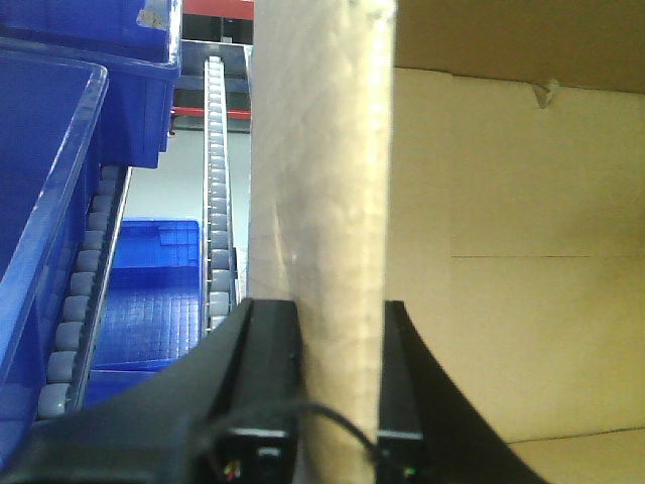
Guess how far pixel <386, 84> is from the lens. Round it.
Its depth is about 7 centimetres.
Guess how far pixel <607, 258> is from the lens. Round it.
Its depth is about 38 centimetres.
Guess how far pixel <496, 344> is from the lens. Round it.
Its depth is about 34 centimetres.
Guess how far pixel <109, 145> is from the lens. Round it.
Its depth is about 69 centimetres.
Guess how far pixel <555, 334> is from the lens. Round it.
Its depth is about 35 centimetres.
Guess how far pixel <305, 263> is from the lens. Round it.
Its depth is about 10 centimetres.
